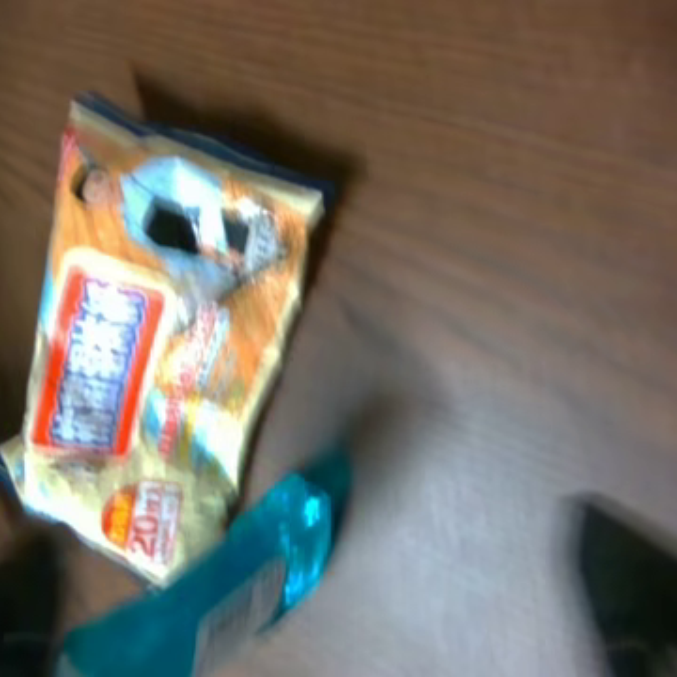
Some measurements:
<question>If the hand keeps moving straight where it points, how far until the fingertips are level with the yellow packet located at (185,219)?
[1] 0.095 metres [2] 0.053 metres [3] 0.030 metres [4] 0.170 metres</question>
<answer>[4]</answer>
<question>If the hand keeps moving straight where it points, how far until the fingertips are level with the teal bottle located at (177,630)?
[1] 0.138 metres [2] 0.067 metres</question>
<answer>[2]</answer>
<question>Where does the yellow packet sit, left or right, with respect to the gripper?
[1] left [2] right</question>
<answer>[1]</answer>
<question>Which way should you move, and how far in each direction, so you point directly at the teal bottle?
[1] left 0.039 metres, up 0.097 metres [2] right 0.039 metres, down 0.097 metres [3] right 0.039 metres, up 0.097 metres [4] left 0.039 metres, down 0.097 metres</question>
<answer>[4]</answer>
